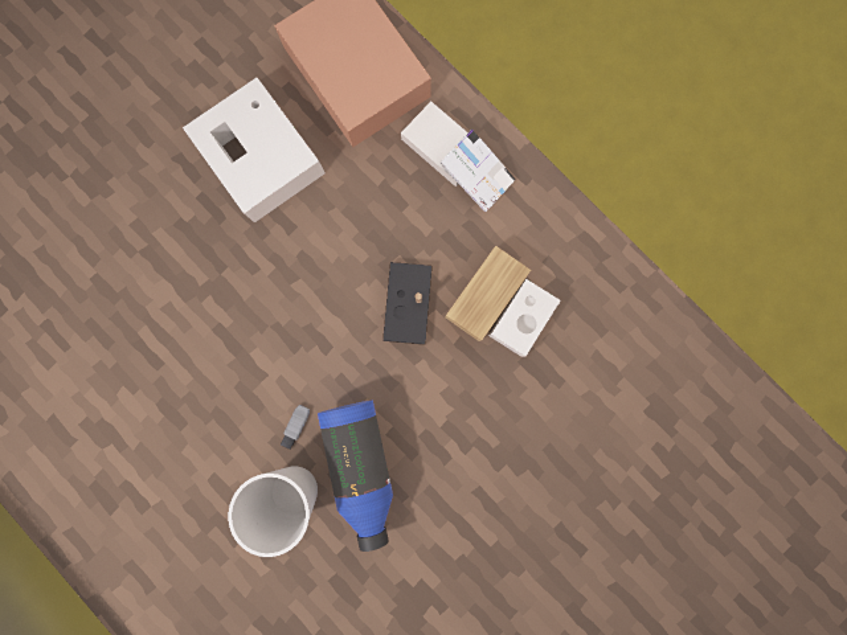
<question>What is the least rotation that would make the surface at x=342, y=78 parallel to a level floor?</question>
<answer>About 0°</answer>
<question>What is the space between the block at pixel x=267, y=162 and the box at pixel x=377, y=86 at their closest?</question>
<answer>About 4.3 cm</answer>
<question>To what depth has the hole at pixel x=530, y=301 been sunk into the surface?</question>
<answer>About 0.5 cm</answer>
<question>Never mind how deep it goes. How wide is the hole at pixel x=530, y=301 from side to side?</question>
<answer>About 1.1 cm</answer>
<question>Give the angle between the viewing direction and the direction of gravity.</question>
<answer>About 6°</answer>
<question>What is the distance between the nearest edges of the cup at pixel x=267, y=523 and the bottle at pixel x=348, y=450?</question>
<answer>About 1.9 cm</answer>
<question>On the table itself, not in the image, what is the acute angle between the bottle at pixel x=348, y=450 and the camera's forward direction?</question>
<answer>About 11°</answer>
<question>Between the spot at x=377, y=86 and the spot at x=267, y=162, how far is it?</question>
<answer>About 14.2 cm</answer>
